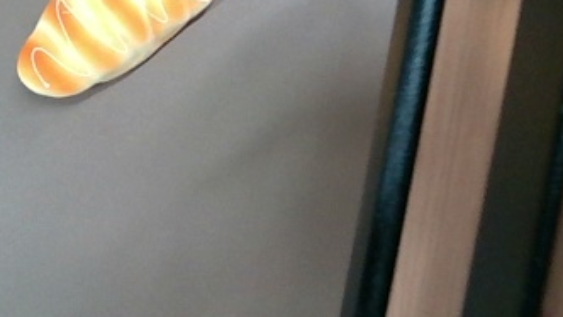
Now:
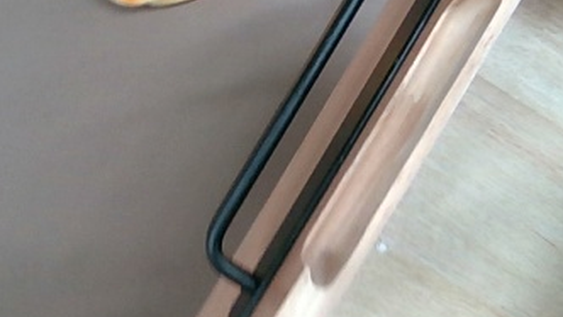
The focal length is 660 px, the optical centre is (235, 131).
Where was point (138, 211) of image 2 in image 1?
out of view
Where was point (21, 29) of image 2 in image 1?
out of view
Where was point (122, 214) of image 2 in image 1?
out of view
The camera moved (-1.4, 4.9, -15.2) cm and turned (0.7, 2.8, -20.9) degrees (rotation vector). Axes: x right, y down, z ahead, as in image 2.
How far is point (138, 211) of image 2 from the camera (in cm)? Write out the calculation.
Same point in image 1: out of view, so can't triangulate
Estimated depth ≈ 54.9 cm
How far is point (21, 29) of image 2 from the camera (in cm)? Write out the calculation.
Same point in image 1: out of view, so can't triangulate
Estimated depth ≈ 53.2 cm
